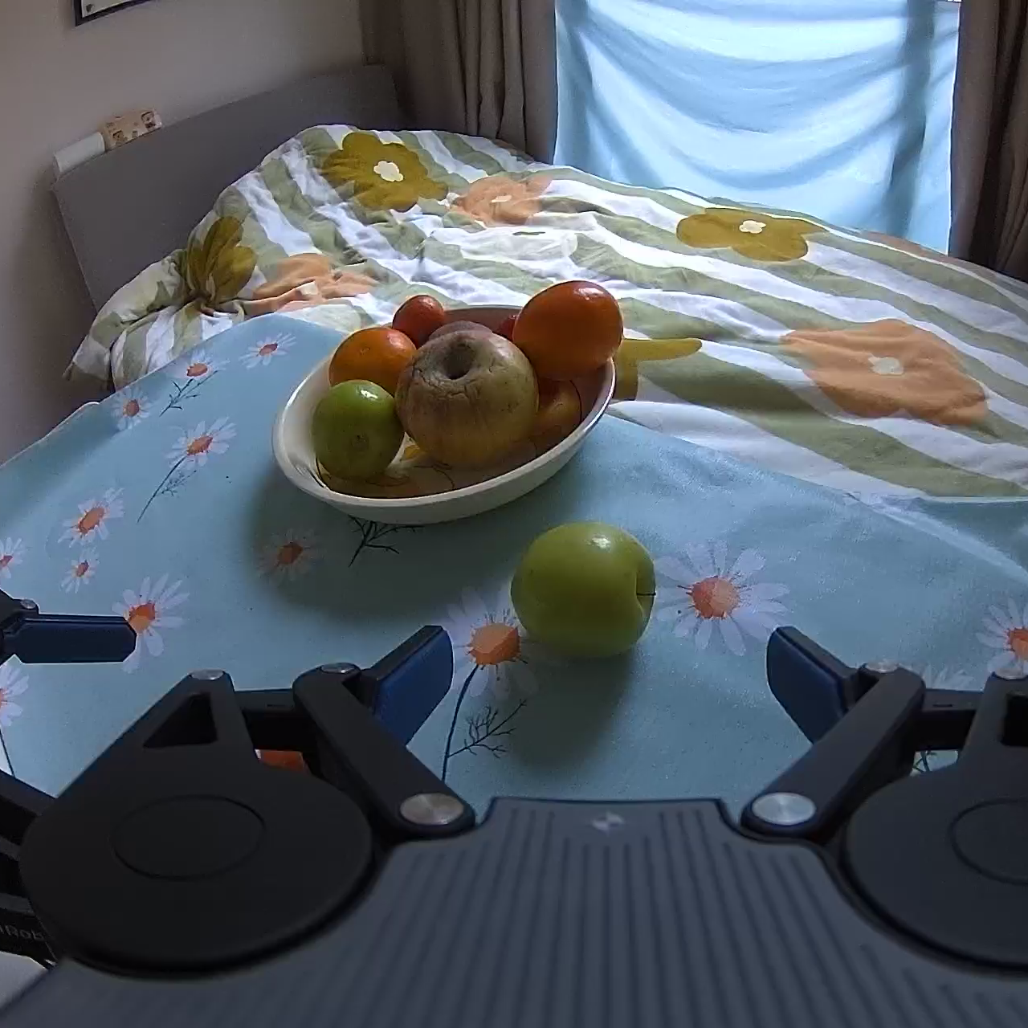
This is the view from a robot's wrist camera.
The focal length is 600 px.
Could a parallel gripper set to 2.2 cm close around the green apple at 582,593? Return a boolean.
false
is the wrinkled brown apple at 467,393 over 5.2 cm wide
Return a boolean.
true
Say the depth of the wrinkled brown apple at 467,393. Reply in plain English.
27.5 cm or so.
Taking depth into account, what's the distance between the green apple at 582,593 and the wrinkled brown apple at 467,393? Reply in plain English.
Somewhere around 11.9 cm.
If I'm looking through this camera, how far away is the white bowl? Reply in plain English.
Estimated at 26.4 cm.
